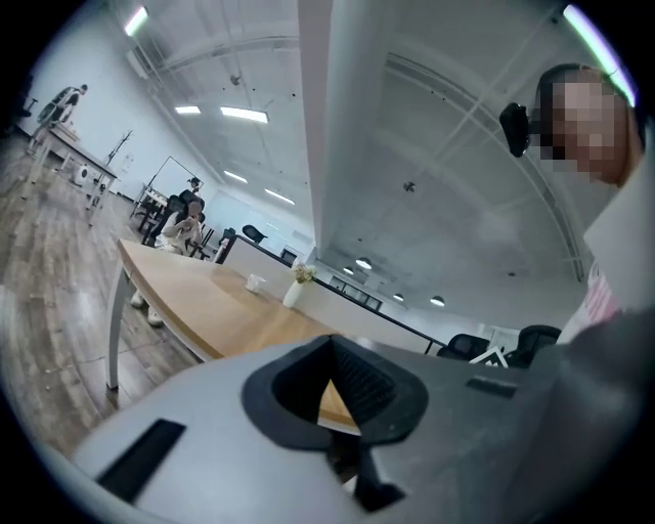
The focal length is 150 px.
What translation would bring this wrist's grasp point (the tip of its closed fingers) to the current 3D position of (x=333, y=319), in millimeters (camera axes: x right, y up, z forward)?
(31, -370, 924)

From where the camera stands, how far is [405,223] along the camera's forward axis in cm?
368.9

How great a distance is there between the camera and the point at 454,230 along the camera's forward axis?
2.896m

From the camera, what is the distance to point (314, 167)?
66.14 inches

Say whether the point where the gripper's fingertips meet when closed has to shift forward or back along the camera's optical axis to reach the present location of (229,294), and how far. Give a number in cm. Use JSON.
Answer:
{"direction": "forward", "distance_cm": 48.6}

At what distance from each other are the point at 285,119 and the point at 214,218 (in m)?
4.417

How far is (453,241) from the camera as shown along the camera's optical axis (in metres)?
3.144

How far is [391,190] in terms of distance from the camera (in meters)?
3.076

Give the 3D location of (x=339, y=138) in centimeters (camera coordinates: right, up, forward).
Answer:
(13.4, 138.0, 149.4)

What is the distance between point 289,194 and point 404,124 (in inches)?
166.04

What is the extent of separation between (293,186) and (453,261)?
5351 mm

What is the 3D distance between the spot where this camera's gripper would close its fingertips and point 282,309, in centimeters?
81.9

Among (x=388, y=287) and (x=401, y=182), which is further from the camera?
(x=388, y=287)

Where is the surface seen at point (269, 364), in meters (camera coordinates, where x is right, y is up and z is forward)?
(-0.028, -0.052, 0.064)

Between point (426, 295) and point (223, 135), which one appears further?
point (426, 295)

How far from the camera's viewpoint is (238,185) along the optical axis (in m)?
5.247

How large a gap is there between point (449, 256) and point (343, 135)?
13.525ft

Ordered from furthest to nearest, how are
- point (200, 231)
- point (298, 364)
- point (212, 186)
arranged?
point (212, 186) > point (200, 231) > point (298, 364)

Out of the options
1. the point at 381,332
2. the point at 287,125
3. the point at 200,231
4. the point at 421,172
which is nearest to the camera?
the point at 381,332

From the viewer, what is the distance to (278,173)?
4.209m

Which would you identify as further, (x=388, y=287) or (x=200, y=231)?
(x=388, y=287)

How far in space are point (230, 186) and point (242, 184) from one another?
1.653 feet

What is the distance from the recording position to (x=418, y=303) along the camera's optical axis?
5.760m

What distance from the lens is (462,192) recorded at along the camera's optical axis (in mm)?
2107

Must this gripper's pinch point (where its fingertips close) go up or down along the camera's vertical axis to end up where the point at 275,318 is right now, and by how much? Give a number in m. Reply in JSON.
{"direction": "down", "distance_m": 0.213}

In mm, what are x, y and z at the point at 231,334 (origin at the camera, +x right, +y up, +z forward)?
(-253, -199, 347)

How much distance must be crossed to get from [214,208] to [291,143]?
4.099 m
